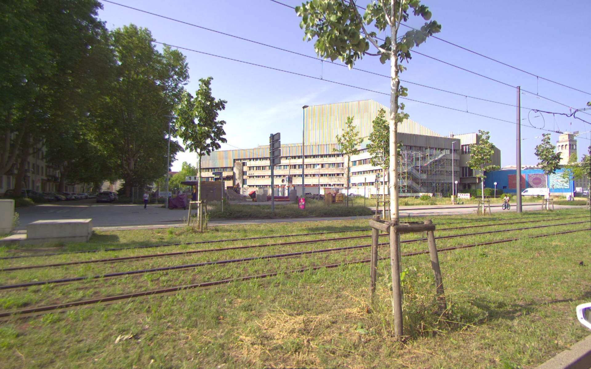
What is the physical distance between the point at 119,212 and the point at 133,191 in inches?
868

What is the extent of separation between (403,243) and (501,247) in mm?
2451

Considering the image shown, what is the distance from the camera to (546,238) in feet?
29.9

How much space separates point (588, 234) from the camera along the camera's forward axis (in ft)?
34.5

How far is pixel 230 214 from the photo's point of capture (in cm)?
1968

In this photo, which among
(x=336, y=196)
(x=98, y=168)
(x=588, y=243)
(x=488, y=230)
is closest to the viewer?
(x=588, y=243)

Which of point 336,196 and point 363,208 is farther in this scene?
point 336,196

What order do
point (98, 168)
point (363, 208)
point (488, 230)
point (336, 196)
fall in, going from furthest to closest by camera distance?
point (98, 168) > point (336, 196) > point (363, 208) > point (488, 230)

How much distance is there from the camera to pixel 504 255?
22.8 feet

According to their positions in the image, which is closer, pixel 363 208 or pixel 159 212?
pixel 159 212

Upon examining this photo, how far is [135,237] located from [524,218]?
18669mm

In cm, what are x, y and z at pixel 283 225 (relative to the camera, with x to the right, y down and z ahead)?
(-59, 160, 1302)

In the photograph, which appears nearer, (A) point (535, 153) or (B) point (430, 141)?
(A) point (535, 153)

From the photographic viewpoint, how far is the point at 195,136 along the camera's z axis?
11.8m

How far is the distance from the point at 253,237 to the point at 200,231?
2.39m

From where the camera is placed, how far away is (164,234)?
33.2 ft

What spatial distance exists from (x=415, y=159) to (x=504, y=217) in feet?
203

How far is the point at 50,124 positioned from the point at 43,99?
1103cm

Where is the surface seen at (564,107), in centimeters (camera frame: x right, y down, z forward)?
(1931, -555, 2195)

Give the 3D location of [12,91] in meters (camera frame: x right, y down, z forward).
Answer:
(-18.13, -5.83, 19.23)

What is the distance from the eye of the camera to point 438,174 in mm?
79228

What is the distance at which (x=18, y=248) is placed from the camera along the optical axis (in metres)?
7.71

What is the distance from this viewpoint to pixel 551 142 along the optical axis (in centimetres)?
2600
